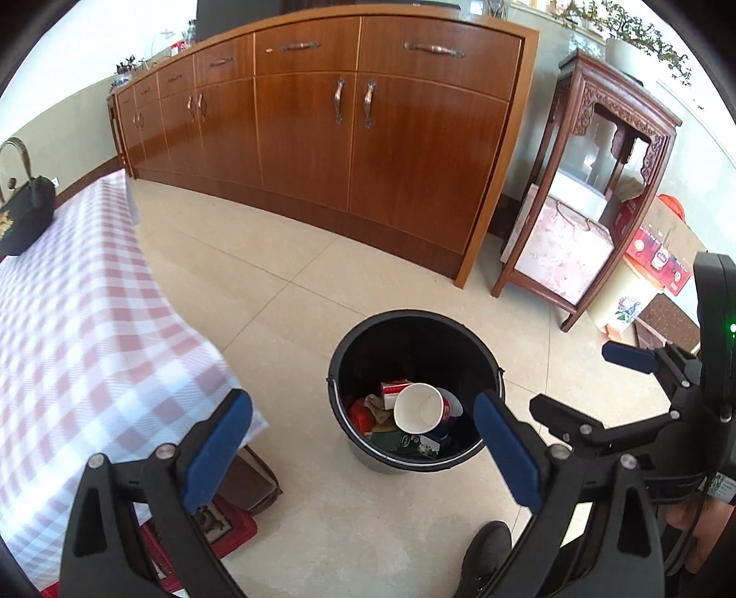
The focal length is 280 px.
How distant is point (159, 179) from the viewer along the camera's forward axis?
1.27 meters

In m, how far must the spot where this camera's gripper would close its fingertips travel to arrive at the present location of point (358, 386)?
0.37

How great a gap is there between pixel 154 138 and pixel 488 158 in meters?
1.66

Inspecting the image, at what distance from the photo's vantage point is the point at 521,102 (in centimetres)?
40.0

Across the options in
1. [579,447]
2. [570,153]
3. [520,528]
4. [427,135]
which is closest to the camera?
[579,447]

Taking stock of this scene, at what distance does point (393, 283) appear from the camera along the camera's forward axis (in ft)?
2.69

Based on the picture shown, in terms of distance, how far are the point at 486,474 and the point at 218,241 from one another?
108.0 cm

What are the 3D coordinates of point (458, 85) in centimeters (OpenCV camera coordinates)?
(22.1, -51.0, 44.6)

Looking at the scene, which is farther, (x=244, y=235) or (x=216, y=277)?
(x=244, y=235)

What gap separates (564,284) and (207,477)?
2.981 feet

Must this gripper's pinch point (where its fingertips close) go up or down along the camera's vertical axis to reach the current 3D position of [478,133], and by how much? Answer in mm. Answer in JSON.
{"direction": "up", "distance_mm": 450}

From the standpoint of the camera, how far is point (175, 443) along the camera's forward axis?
0.400 ft

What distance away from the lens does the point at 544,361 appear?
0.67 metres

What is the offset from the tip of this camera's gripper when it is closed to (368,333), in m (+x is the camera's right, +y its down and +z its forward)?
(0.012, -0.006, 0.282)

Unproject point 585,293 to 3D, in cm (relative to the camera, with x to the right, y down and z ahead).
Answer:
(67.5, -6.0, 64.1)

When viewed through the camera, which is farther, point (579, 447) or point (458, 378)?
point (458, 378)

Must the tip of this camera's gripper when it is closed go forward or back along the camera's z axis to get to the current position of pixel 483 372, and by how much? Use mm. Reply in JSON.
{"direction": "forward", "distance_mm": 262}

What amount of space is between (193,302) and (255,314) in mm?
211

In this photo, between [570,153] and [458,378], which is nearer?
[458,378]

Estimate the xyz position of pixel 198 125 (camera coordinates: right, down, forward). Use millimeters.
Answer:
(-690, -806, 857)

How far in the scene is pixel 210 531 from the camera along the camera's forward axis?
296 millimetres

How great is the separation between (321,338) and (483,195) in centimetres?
54.0

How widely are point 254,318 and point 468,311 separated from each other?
59.4cm

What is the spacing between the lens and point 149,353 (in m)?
0.12

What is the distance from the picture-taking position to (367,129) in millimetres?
631

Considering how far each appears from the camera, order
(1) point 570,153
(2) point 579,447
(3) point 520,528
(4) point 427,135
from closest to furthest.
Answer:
(2) point 579,447, (3) point 520,528, (4) point 427,135, (1) point 570,153

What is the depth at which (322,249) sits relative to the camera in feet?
2.95
